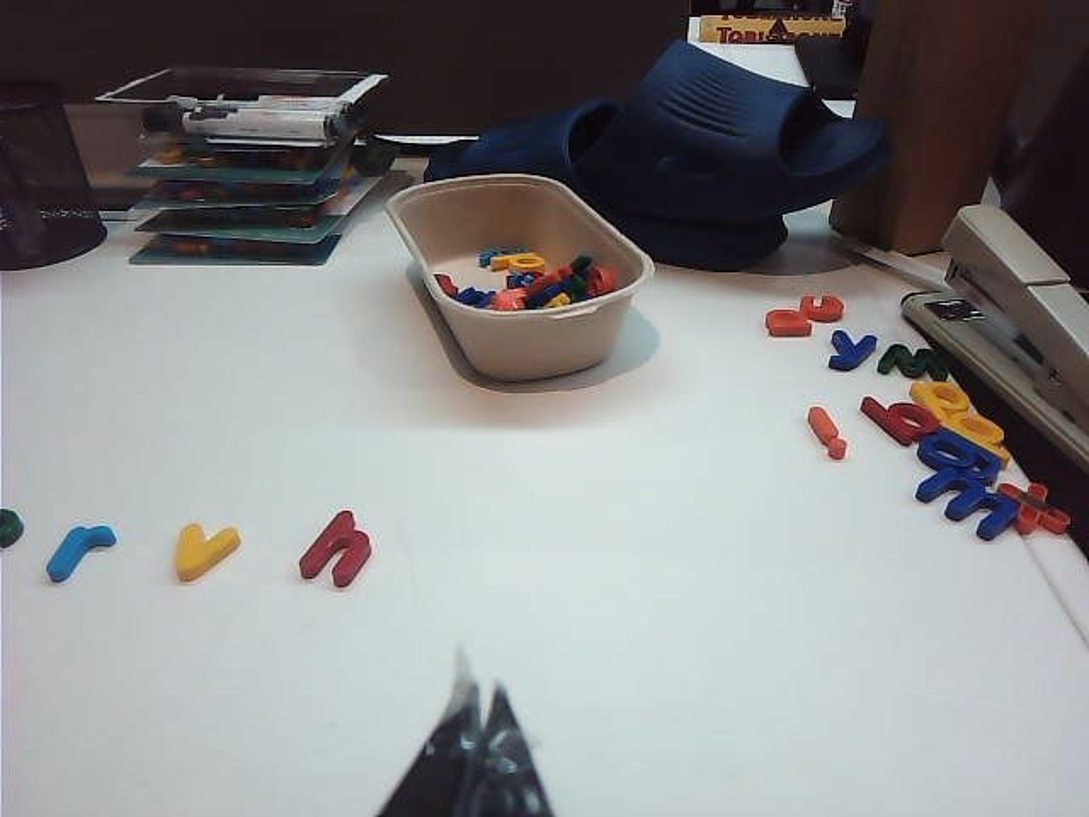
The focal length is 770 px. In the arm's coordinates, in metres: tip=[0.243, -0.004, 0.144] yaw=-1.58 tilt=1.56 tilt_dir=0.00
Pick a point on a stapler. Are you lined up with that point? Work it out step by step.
Stapler: at (1011, 315)
Going straight down, the gripper lands: below the image
Gap right in the image ≈ 0.219 m
Gap up in the image ≈ 0.283 m
Image right, in the arm's axes = (cos(yaw), sin(yaw)) = (cos(-1.58), sin(-1.58)) = (-0.009, -1.000)
Image up, in the arm's axes = (-sin(yaw), cos(yaw)) = (1.000, -0.009)
Move = gap right × image right + gap up × image up = 0.219 × (-0.009, -1.000) + 0.283 × (1.000, -0.009) = (0.281, -0.222) m
Target = tip + move = (0.243, -0.004) + (0.281, -0.222) = (0.524, -0.226) m
Length of the move = √(0.281² + (-0.222)²) = 0.358 m
Lined up (within 0.02 m)? 0.358 ≥ 0.02, so no
